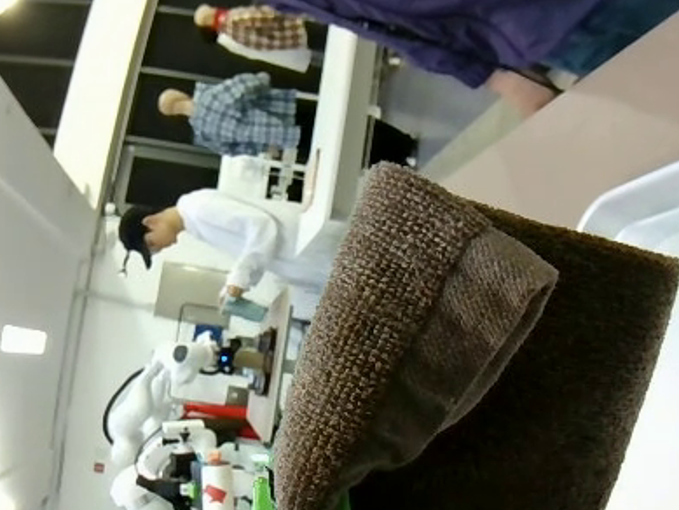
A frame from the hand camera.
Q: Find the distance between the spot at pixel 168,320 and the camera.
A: 559.7 cm
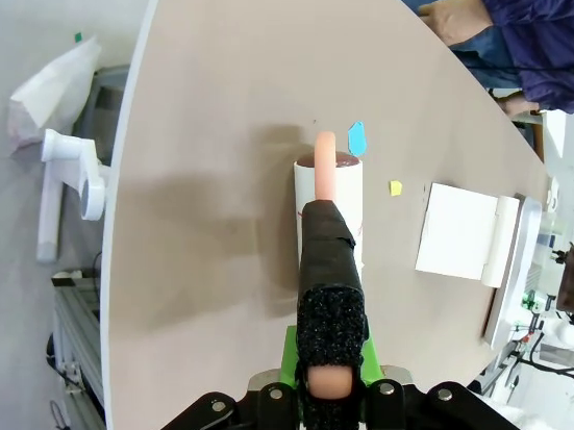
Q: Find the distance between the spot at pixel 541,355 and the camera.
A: 220.0 cm
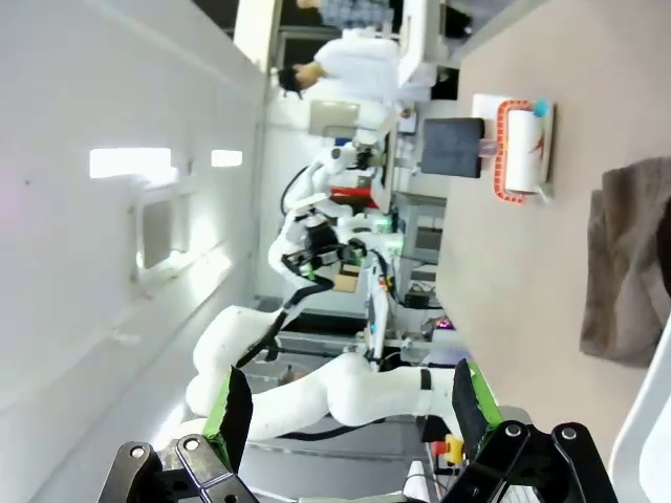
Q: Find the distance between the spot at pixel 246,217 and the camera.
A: 512.8 cm
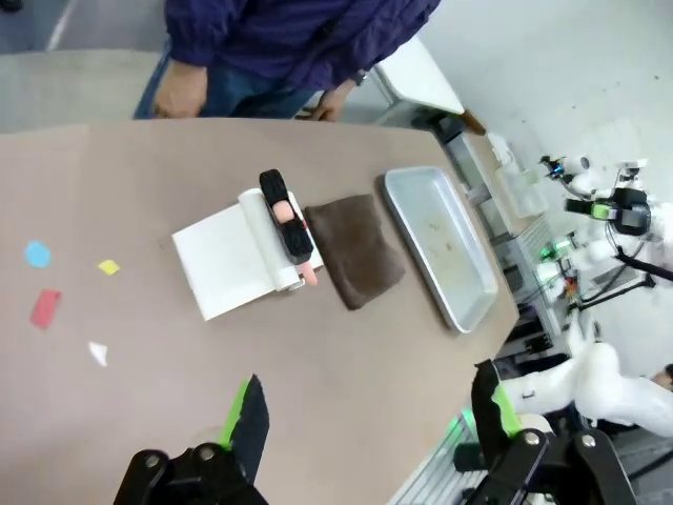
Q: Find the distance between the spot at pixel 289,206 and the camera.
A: 33.0 cm
